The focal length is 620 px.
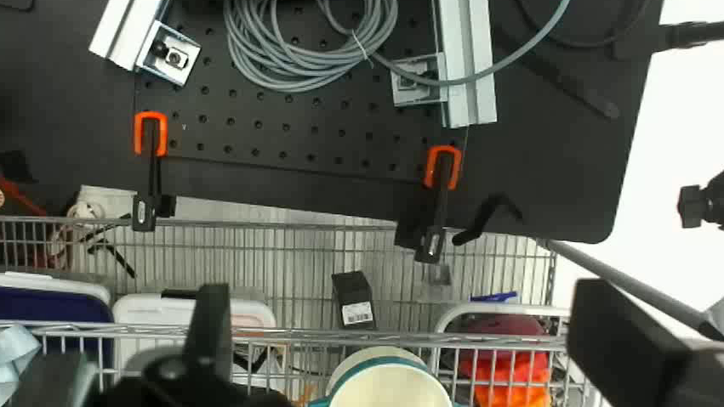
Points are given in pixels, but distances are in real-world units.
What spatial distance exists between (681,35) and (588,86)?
0.084m

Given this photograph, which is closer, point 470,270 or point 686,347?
point 686,347

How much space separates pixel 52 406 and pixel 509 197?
1.753 feet

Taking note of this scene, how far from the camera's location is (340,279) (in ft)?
4.110

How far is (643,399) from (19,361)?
66.9 cm

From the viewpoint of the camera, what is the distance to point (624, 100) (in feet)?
1.935

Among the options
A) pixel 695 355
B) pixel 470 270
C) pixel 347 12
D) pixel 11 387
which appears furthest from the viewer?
pixel 470 270

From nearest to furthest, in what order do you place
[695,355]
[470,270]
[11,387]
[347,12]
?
[695,355] < [347,12] < [11,387] < [470,270]

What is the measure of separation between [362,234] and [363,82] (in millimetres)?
790

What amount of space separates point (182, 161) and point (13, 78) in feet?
0.569

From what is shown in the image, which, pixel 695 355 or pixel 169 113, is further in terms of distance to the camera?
pixel 169 113

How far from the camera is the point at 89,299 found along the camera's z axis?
107.6 cm

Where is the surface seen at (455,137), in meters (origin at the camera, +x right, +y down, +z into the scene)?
(0.082, -0.059, 0.574)

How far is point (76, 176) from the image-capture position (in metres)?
0.574

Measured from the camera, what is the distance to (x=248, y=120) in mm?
567

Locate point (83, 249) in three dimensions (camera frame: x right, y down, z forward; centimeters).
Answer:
(-61.6, 10.1, 132.2)

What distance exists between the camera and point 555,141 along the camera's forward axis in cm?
59.1

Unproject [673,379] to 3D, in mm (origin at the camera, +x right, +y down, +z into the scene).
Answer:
(60, 34, 127)

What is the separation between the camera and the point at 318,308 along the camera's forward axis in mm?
1352

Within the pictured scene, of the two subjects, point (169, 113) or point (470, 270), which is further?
point (470, 270)

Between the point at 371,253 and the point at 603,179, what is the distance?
0.778 metres

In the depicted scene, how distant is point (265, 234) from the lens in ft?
4.346

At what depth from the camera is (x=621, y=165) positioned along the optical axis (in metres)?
0.599
